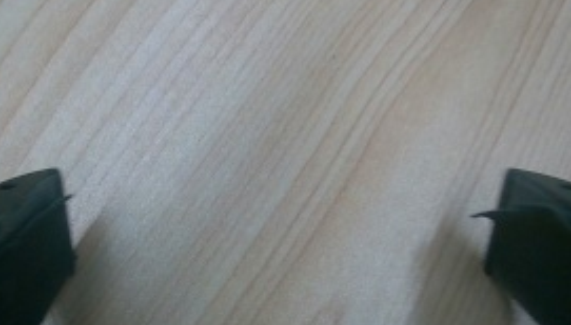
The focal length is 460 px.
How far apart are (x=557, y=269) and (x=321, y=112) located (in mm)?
59

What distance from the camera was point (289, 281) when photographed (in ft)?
0.31

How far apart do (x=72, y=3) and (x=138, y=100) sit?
0.119 feet

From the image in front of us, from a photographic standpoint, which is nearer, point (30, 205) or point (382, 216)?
point (30, 205)

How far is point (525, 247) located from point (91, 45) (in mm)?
107

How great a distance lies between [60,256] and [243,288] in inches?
1.44

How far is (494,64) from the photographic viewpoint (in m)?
0.12

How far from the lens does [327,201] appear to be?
104 mm

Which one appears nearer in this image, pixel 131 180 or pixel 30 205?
pixel 30 205

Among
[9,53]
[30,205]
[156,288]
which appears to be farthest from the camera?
[9,53]

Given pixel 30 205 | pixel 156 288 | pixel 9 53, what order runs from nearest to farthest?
pixel 30 205
pixel 156 288
pixel 9 53

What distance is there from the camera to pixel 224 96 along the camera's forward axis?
113 millimetres

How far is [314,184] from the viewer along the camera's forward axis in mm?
105

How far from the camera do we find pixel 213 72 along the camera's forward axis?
0.12 metres

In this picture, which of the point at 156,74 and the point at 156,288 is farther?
the point at 156,74

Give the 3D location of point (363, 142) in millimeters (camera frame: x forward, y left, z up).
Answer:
(111, -18, 5)

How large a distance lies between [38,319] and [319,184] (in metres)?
0.06

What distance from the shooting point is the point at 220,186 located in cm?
10.3

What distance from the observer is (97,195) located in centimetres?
9.9

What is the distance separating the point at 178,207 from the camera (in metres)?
0.10

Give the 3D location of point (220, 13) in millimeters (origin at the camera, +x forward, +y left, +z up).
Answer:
(123, 18, 39)

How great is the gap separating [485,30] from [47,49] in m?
0.11

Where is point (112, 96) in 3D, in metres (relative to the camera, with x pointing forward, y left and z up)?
(0.110, 0.042, 0.016)
